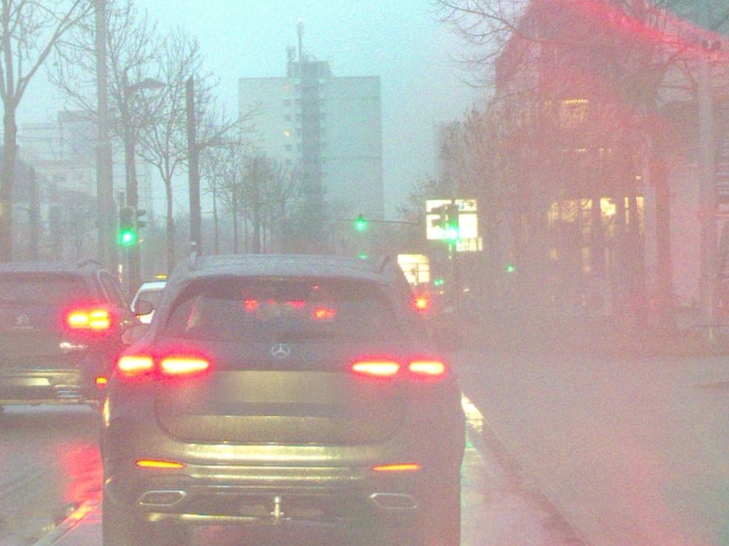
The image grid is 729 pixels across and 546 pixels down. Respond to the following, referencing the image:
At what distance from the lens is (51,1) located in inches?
1797

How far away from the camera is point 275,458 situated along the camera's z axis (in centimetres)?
1289

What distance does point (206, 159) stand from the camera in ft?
42.7

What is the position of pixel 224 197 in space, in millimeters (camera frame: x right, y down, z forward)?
(-675, -362, 12969)

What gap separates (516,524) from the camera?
1285 centimetres

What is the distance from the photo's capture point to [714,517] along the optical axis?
52.5ft

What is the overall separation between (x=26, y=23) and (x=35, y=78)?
37.1 inches

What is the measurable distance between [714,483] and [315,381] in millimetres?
5981

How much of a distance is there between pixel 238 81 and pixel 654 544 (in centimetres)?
372

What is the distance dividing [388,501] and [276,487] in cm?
54

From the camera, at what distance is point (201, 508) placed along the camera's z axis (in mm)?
12883

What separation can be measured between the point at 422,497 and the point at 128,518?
142 cm

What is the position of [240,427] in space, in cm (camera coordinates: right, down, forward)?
(-59, 74, 1290)

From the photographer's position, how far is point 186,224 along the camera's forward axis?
1299 centimetres

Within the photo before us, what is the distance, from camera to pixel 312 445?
12889 millimetres

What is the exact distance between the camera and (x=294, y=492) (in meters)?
12.9

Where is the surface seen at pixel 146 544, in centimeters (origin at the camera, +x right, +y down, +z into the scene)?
(-104, 129, 1284)

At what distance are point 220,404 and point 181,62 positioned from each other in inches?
64.7
